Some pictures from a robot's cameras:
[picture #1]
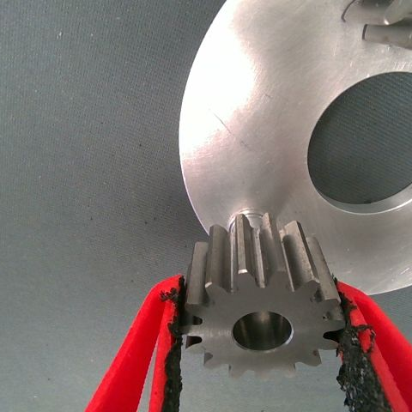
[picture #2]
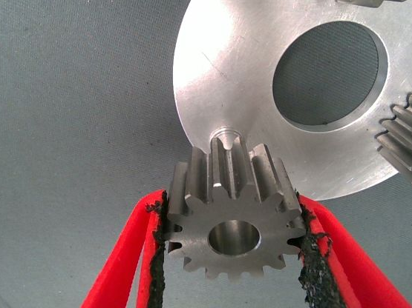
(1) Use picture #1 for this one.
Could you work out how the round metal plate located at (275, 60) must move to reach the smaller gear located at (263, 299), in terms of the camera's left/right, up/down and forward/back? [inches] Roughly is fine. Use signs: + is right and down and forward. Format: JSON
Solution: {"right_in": 0, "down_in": 3, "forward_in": -1}
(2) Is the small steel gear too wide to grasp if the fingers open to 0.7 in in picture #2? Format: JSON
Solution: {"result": true}
